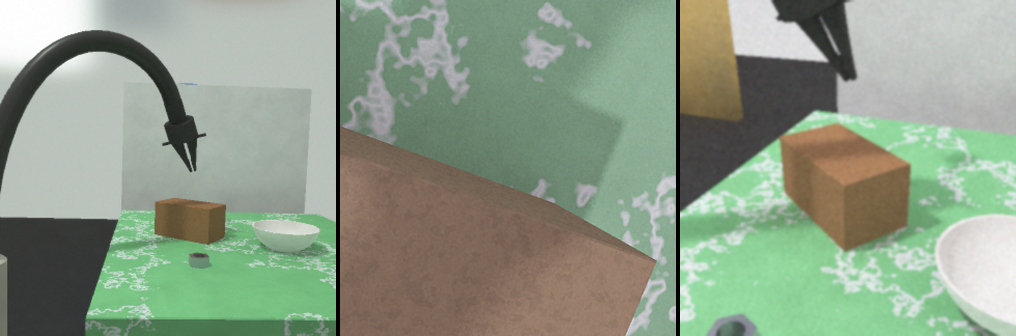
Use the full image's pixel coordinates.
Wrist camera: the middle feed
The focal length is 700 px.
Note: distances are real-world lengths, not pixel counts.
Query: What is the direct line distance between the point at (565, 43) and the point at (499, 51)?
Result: Approximately 3.0 centimeters
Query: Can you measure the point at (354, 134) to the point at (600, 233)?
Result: Approximately 10.0 centimeters
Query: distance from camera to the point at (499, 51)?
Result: Approximately 29.9 centimeters
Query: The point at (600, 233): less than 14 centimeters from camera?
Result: No
